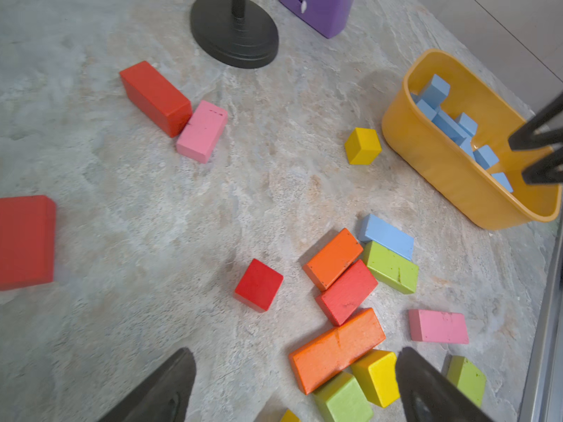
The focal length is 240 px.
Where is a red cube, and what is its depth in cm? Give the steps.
Position in the image: (19, 251)
Edges: (17, 287), (21, 197)
Apparent size = sqrt((21 - 17)^2 + (287 - 197)^2) = 90 px
True size: about 5.9 cm
Distance from the camera = focal length * true size / apparent size = 240 * 5.9 / 90 = 15.7 cm
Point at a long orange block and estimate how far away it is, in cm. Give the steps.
Position in the image: (333, 350)
Edges: (295, 376), (380, 326)
Apparent size = sqrt((380 - 295)^2 + (376 - 326)^2) = 99 px
True size: about 8.5 cm
Distance from the camera = focal length * true size / apparent size = 240 * 8.5 / 99 = 20.6 cm
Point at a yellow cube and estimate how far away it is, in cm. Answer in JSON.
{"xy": [373, 370], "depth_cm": 18.5}
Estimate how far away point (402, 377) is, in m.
0.090
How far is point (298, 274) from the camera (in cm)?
22.2
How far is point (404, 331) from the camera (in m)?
0.234
